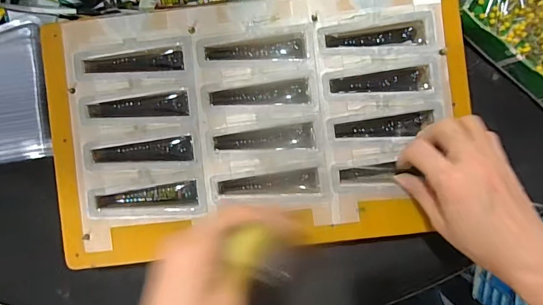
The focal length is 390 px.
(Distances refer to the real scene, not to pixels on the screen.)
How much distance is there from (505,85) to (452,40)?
0.298ft

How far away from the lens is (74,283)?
0.399 m

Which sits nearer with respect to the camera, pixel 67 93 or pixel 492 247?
pixel 492 247

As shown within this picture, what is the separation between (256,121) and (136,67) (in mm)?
121

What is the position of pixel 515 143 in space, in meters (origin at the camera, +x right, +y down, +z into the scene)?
(0.247, -0.011, 0.403)

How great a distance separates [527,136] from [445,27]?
0.148 meters

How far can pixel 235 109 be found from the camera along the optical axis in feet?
1.158

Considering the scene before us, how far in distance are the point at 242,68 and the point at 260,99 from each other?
3.2 cm

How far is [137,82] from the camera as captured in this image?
348mm

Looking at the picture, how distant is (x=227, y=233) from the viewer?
0.251 m

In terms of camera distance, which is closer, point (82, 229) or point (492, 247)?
point (492, 247)

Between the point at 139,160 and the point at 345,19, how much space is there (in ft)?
0.750

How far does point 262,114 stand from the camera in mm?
356

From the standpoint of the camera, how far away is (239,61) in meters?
0.352

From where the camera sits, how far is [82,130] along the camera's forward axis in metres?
0.352

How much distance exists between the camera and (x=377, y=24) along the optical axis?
353mm

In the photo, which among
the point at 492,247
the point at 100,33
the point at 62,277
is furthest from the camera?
the point at 62,277

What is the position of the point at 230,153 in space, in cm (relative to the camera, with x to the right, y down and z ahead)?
(-3.9, 0.0, 35.8)

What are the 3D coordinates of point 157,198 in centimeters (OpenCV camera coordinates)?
(-10.6, 4.1, 36.0)

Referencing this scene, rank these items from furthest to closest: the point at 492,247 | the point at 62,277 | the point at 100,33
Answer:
the point at 62,277 → the point at 100,33 → the point at 492,247

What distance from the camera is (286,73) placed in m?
0.354

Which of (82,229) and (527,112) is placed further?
(527,112)

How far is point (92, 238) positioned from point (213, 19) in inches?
8.98
